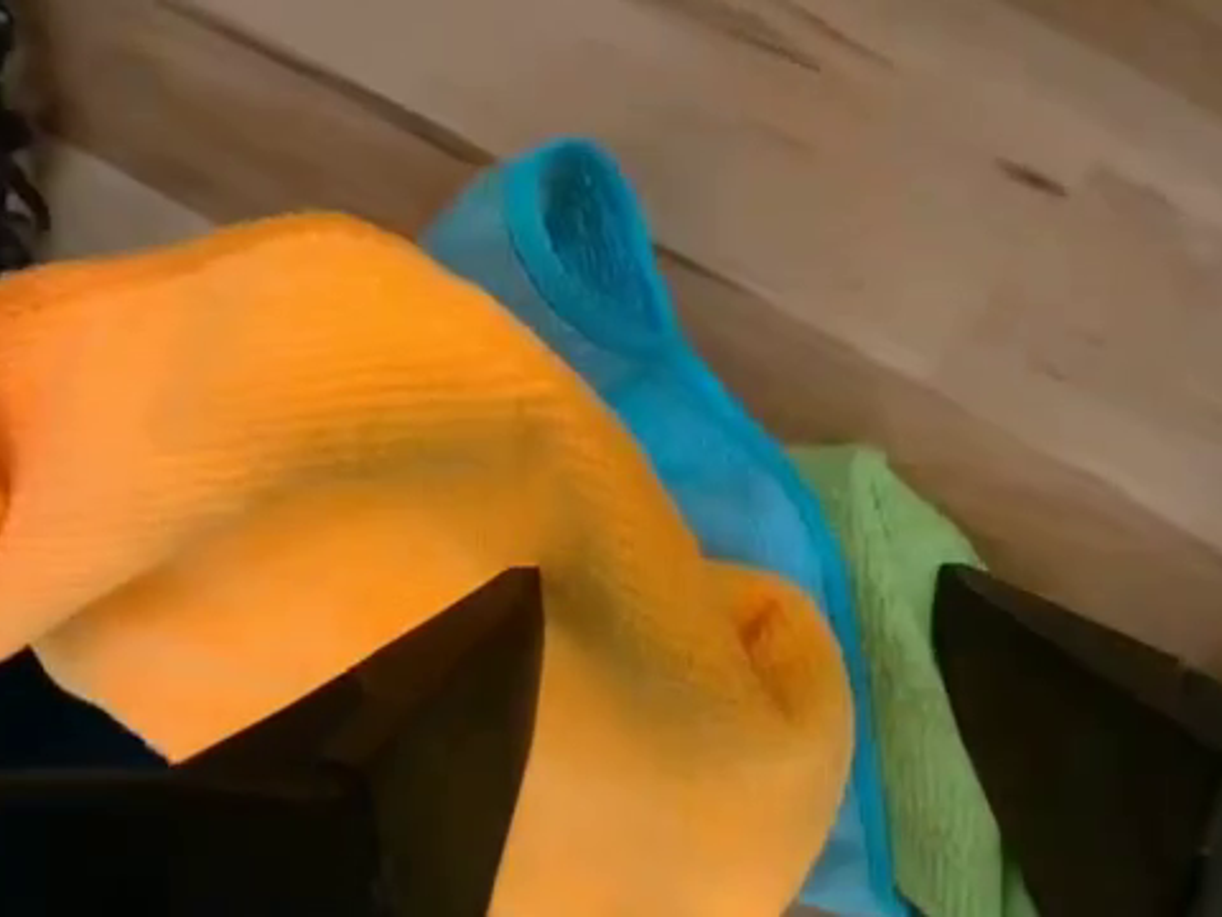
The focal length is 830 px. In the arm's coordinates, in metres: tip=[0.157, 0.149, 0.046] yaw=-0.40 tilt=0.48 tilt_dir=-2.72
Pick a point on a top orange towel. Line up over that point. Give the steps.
Top orange towel: pixel (327, 459)
Spot straight below the gripper: (754, 602)
Gap right in the picture ≈ -0.049 m
Gap up in the picture ≈ 0.023 m
Picture right, in the arm's axes = (cos(yaw), sin(yaw)) = (cos(-0.40), sin(-0.40)) = (0.921, -0.389)
Picture up, in the arm's axes = (-sin(yaw), cos(yaw)) = (0.389, 0.921)
Move = gap right × picture right + gap up × picture up = -0.049 × (0.921, -0.389) + 0.023 × (0.389, 0.921) = (-0.036, 0.040) m
Target = tip + move = (0.157, 0.149) + (-0.036, 0.040) = (0.121, 0.189) m
Distance to move = √((-0.036)² + 0.040²) = 0.054 m
Lined up already (within 0.02 m)? 0.054 ≥ 0.02, so no
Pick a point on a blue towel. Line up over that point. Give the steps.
Blue towel: pixel (681, 408)
Spot straight below the gripper: (754, 602)
Gap right in the picture ≈ -0.021 m
Gap up in the picture ≈ 0.005 m
Picture right, in the arm's axes = (cos(yaw), sin(yaw)) = (cos(-0.40), sin(-0.40)) = (0.921, -0.389)
Picture up, in the arm's axes = (-sin(yaw), cos(yaw)) = (0.389, 0.921)
Move = gap right × picture right + gap up × picture up = -0.021 × (0.921, -0.389) + 0.005 × (0.389, 0.921) = (-0.017, 0.013) m
Target = tip + move = (0.157, 0.149) + (-0.017, 0.013) = (0.140, 0.162) m
Distance to move = √((-0.017)² + 0.013²) = 0.021 m
Lined up already (within 0.02 m)? 0.021 ≥ 0.02, so no
